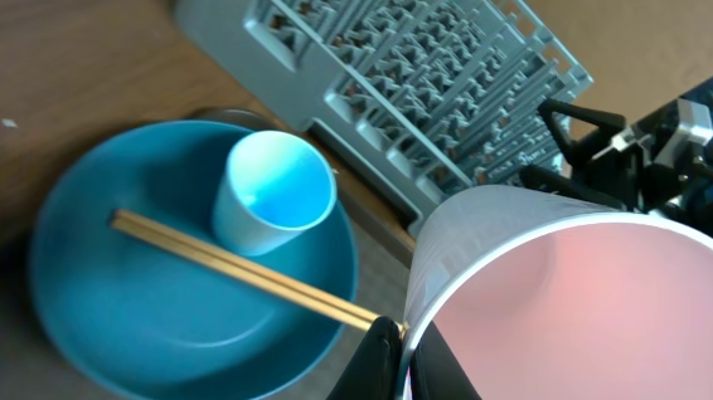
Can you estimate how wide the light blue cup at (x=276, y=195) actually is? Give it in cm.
roughly 9.4 cm
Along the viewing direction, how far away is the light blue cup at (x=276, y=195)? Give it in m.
0.330 m, roughly.
